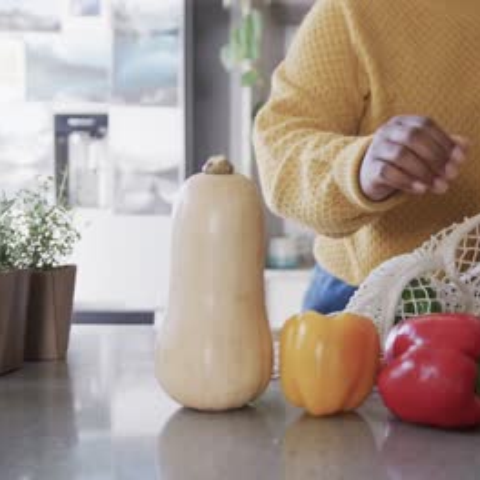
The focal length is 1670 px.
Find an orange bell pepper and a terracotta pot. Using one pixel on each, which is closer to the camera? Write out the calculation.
Orange bell pepper: pixel (328, 360), depth ≈ 140.5 cm
Terracotta pot: pixel (50, 313), depth ≈ 170.5 cm
Compare the depths: 140.5 < 170.5
Closer to the camera: orange bell pepper
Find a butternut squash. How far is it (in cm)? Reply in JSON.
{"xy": [215, 295], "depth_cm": 141.8}
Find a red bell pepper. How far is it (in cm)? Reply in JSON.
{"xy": [444, 371], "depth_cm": 136.3}
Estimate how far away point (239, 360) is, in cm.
141.8
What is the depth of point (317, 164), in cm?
164.8
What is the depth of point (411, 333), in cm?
140.6
